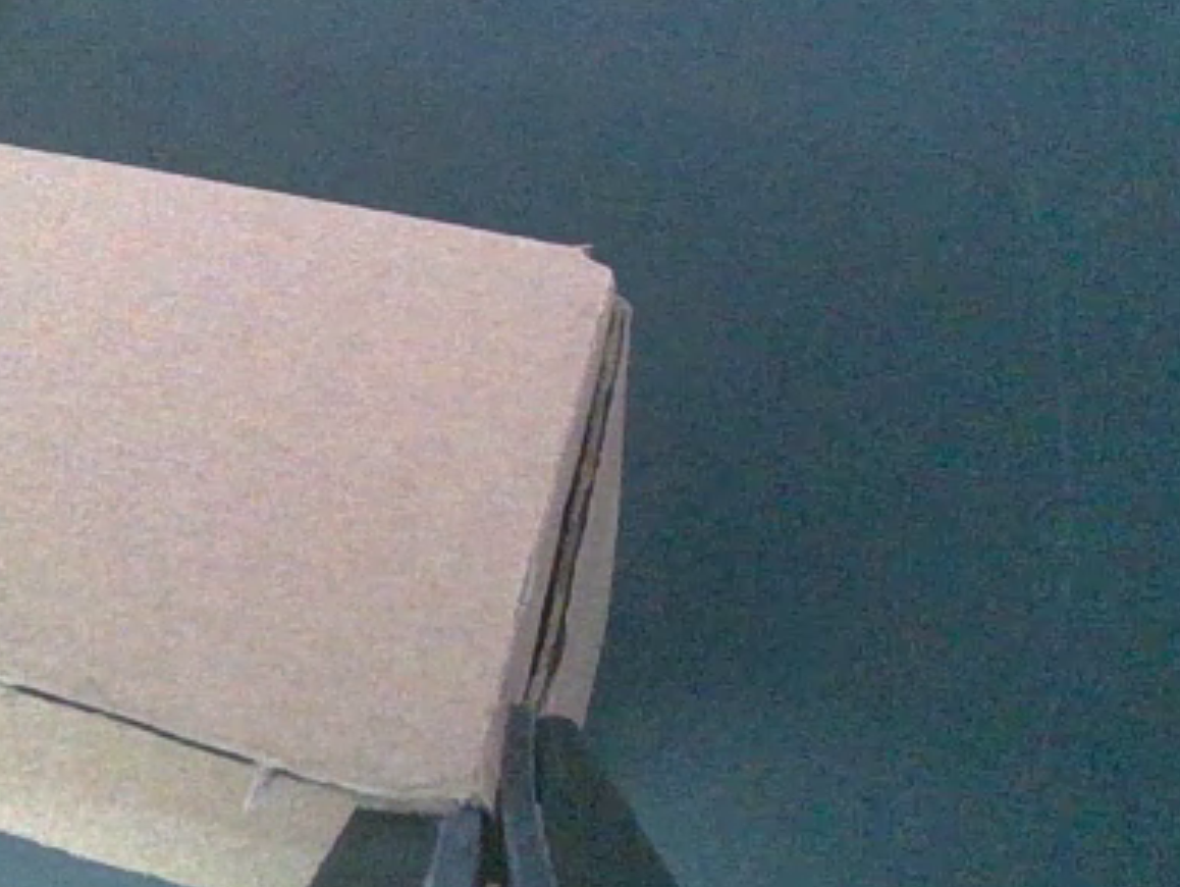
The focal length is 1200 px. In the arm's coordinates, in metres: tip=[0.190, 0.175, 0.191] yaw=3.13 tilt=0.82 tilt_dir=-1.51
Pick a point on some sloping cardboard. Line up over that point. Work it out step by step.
Sloping cardboard: at (221, 487)
Going straight down, the gripper lands at: (493, 778)
Gap right in the image ≈ -0.021 m
Gap up in the image ≈ 0.022 m
Image right, in the arm's axes = (cos(yaw), sin(yaw)) = (cos(3.13), sin(3.13)) = (-1.000, 0.012)
Image up, in the arm's axes = (-sin(yaw), cos(yaw)) = (-0.012, -1.000)
Move = gap right × image right + gap up × image up = -0.021 × (-1.000, 0.012) + 0.022 × (-0.012, -1.000) = (0.021, -0.022) m
Target = tip + move = (0.190, 0.175) + (0.021, -0.022) = (0.211, 0.153) m
Distance to move = √(0.021² + (-0.022)²) = 0.030 m
Lined up already (within 0.02 m)? 0.030 ≥ 0.02, so no
